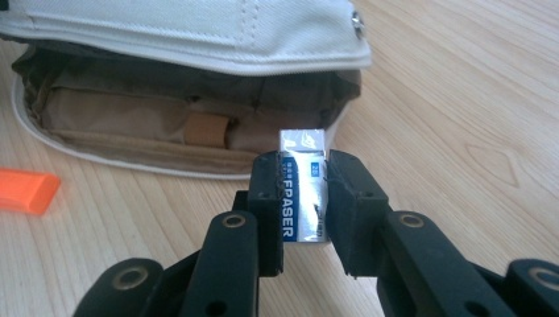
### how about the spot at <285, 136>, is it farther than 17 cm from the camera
Nope.

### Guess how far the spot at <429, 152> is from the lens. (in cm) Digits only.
16.0

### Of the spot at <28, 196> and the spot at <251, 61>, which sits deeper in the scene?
spot at <28, 196>

